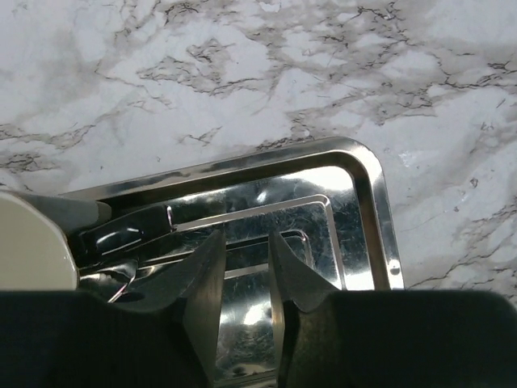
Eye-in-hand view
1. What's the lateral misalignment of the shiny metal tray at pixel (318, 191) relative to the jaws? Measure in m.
right 0.051 m
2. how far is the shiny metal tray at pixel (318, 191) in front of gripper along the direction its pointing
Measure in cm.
roughly 7.9 cm
